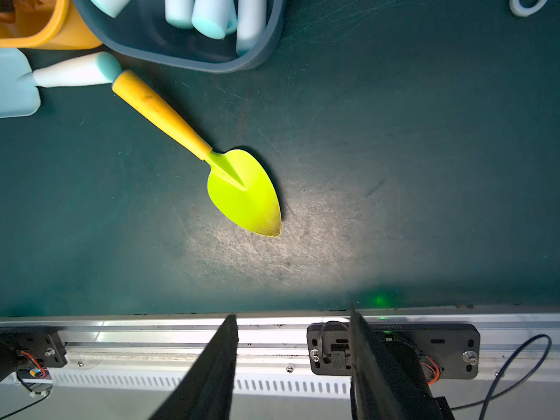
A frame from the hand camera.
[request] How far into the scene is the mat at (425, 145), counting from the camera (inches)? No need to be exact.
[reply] 9
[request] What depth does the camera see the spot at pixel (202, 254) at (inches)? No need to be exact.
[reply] 12
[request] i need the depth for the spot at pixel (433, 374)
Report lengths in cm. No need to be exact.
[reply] 28
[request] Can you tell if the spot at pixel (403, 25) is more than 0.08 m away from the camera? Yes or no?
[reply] yes
